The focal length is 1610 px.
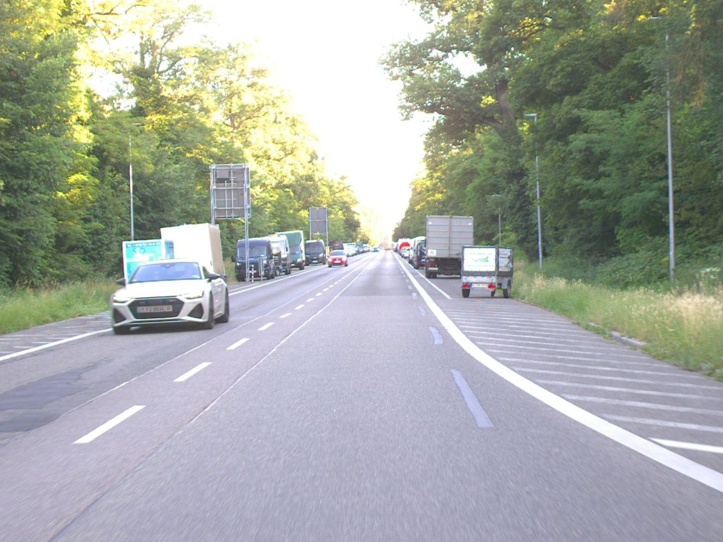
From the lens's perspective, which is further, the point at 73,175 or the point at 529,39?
the point at 529,39

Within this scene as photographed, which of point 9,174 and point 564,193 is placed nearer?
point 9,174

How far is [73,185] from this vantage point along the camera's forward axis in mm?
63413

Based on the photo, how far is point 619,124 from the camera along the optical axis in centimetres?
5914

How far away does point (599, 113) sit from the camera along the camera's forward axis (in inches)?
2300

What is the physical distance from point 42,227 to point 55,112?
4.33 metres

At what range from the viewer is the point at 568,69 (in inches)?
2568

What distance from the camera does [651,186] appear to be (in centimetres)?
5869

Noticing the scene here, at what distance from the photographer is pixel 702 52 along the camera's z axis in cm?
4312

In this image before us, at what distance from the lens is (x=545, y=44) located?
71.0 metres

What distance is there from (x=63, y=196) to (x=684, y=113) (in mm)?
23056

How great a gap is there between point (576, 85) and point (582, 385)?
4888 cm

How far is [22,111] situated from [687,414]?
48225 mm

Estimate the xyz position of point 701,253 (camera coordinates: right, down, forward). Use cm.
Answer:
(1106, -58, 5222)

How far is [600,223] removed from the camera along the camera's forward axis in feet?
241

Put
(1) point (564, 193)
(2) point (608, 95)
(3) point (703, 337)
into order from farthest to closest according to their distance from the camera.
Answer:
(1) point (564, 193) → (2) point (608, 95) → (3) point (703, 337)

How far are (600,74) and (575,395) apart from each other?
53.3m

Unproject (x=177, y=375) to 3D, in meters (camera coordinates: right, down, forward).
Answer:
(-2.24, 1.27, 19.66)

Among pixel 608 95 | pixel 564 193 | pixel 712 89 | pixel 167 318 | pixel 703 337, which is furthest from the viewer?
pixel 564 193

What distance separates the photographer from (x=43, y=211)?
62.3 meters

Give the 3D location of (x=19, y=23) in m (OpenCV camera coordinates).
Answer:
(-13.52, -9.74, 63.95)

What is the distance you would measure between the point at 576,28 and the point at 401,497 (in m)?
59.7

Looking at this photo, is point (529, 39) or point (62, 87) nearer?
point (62, 87)
